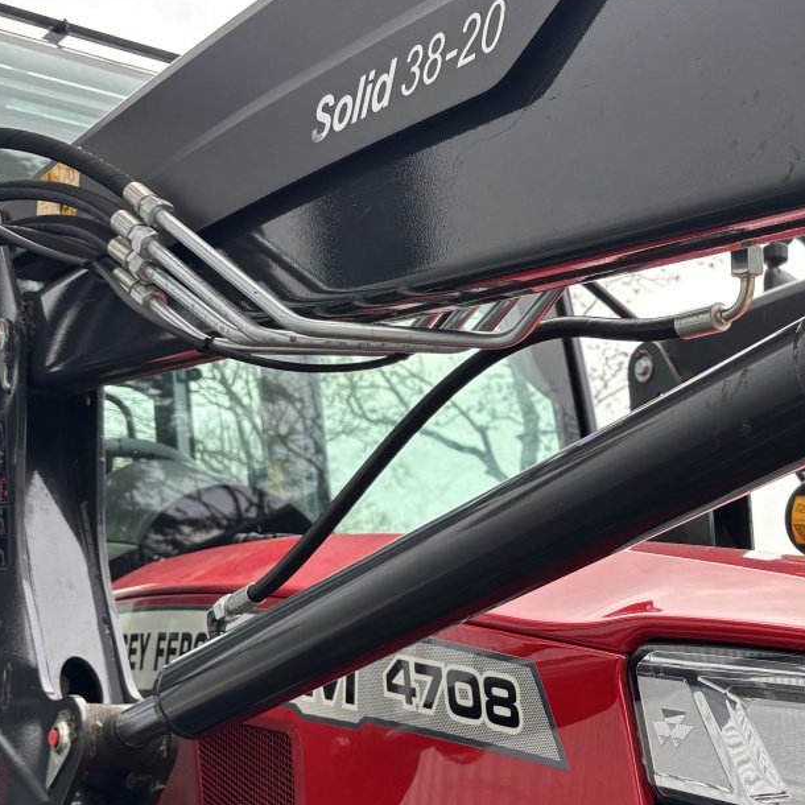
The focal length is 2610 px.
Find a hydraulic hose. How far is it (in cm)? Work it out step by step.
Pixel: (415, 428)
Edge pixels: (215, 606), (672, 318)
Size in pixels = √((672 - 215)² + (606 - 318)²) = 540 px
Physical size ≈ 40.7 cm
Distance = focal length × physical size / size in pixels = 2610 × 40.7 / 540 = 196.7 cm
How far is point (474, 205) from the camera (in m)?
1.810
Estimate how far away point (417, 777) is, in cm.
192.9
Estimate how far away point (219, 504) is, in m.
2.615
